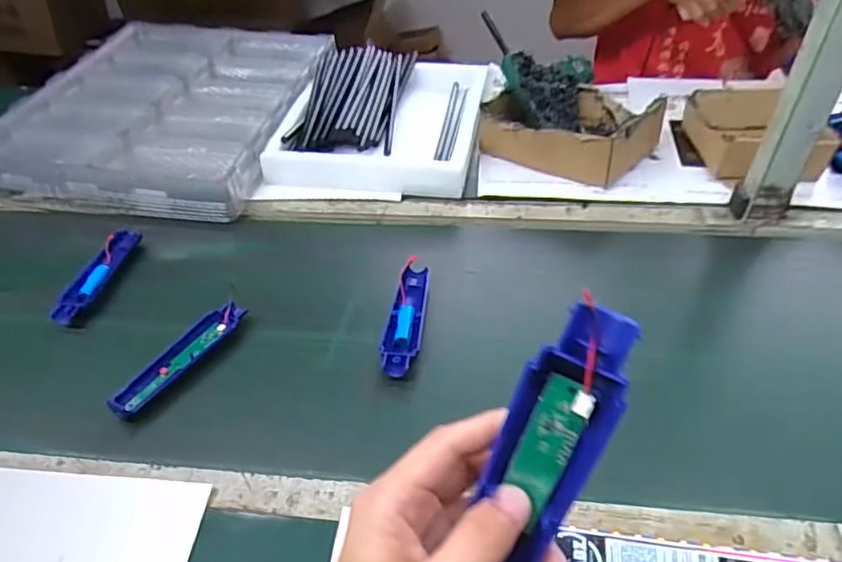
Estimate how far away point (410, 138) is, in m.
0.936
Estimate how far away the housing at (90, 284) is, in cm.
74.2
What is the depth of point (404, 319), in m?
0.647
